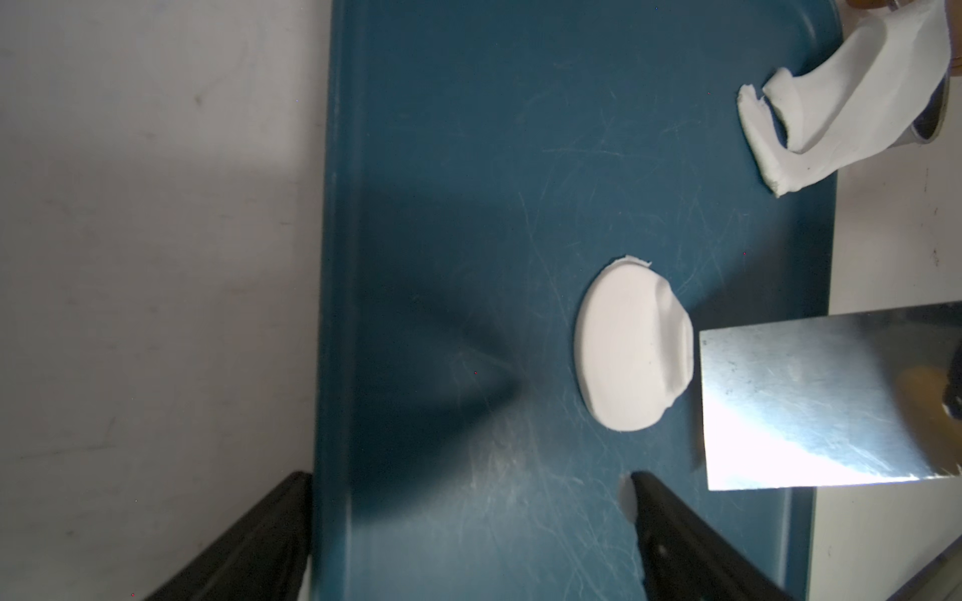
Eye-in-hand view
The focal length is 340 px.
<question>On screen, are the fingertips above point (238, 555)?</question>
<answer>yes</answer>
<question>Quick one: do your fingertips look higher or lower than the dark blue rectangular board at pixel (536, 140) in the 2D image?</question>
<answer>lower</answer>
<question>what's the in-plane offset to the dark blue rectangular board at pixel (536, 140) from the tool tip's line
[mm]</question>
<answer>right: 22 millimeters / up: 79 millimeters</answer>
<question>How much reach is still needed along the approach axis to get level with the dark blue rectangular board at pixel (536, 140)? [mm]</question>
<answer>about 67 millimeters</answer>
